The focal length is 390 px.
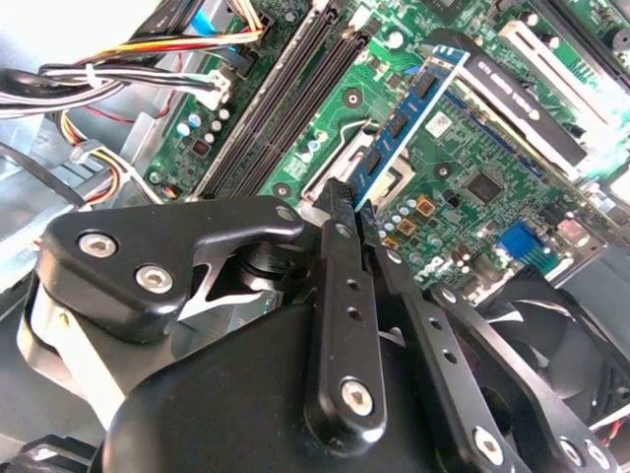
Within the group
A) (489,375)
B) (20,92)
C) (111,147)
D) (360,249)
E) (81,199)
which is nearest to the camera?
(489,375)

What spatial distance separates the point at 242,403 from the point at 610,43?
0.859 feet

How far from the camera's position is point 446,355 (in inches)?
3.46

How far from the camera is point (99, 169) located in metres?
0.235

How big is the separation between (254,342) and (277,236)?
4.1cm

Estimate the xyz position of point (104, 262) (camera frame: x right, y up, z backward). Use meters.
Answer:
(-0.040, -0.006, -0.074)

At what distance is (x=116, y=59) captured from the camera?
17.9cm

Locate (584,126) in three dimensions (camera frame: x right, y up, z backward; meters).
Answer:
(0.159, 0.063, -0.226)

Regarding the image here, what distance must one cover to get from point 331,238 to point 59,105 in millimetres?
156

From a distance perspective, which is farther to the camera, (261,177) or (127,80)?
(261,177)

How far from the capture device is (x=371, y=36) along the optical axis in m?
0.201

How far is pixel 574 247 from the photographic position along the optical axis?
242mm

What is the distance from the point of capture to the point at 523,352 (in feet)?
0.656

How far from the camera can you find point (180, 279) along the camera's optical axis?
7.9cm

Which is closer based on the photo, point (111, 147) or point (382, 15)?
point (382, 15)

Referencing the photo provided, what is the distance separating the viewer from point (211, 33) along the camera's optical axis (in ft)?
0.609

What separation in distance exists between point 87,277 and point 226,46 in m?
0.150

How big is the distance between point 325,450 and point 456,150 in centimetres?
22.1

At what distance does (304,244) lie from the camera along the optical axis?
0.394ft

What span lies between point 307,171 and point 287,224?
0.146 meters

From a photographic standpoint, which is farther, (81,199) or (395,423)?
(81,199)

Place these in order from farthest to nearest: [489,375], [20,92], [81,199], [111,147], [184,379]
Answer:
[111,147] > [81,199] > [20,92] > [489,375] > [184,379]

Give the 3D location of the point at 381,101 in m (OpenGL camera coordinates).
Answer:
(0.041, 0.079, -0.234)
